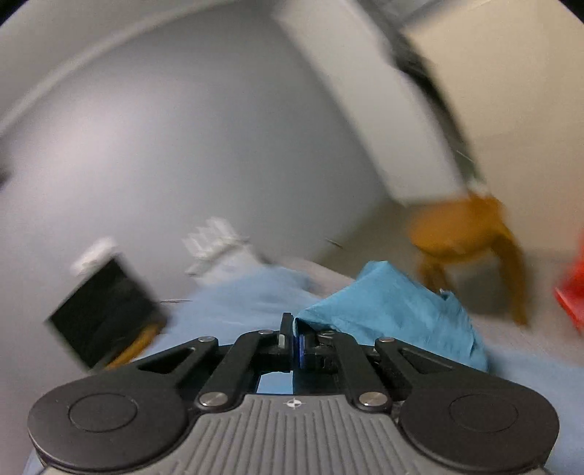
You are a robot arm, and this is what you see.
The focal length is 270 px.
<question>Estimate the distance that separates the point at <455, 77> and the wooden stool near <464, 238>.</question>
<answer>0.72 metres</answer>
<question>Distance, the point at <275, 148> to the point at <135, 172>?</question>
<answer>1.01 metres</answer>
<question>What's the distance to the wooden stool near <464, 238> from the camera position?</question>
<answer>0.60 metres</answer>
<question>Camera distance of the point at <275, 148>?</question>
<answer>1.84 metres</answer>
